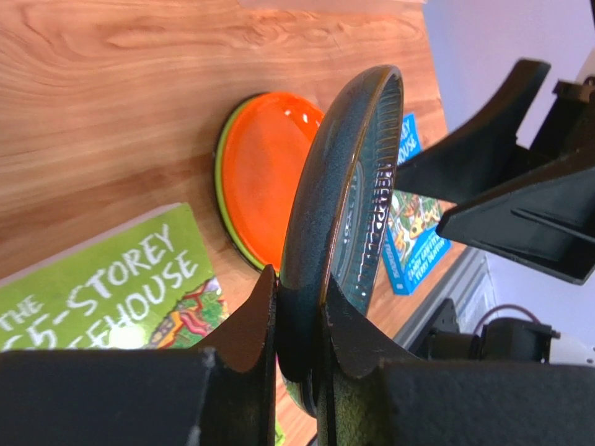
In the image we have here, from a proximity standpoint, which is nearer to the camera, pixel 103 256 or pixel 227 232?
pixel 103 256

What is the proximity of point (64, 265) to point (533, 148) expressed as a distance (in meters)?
0.28

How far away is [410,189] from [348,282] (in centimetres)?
8.8

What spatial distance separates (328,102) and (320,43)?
62 millimetres

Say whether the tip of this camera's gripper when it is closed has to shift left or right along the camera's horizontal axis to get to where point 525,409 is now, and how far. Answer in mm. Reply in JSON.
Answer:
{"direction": "right", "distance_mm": 17}

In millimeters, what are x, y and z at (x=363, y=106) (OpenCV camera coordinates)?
(19, -33, 114)

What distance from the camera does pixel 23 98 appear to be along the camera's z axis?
218 mm

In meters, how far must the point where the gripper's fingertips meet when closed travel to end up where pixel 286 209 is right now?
0.20

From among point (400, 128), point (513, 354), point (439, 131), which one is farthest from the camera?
point (439, 131)

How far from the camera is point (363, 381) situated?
0.141 feet

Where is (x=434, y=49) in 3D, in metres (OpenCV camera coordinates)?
(0.227, -0.289, 0.664)

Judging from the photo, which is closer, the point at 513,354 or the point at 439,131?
the point at 513,354

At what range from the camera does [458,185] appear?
26.4cm

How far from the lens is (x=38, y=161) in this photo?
0.22 metres

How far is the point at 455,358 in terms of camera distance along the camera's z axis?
1.648ft

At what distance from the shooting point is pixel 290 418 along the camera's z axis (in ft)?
1.15

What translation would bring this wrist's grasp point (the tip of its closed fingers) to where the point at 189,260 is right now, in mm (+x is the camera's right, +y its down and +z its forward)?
(-69, 3, 106)

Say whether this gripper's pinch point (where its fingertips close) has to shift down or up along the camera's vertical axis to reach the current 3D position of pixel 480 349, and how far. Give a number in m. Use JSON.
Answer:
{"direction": "down", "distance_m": 0.132}

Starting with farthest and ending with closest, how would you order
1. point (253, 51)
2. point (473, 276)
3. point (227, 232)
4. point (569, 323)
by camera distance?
point (569, 323)
point (473, 276)
point (253, 51)
point (227, 232)

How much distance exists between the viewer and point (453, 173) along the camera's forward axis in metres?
0.26

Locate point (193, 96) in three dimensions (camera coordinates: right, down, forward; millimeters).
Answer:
(-78, -94, 301)

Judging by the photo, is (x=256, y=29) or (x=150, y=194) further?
(x=256, y=29)

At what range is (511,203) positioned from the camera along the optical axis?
189mm

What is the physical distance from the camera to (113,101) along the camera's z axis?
0.839ft

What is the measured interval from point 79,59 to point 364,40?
0.35 meters

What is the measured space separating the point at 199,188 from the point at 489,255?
659 millimetres

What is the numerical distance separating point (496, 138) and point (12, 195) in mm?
282
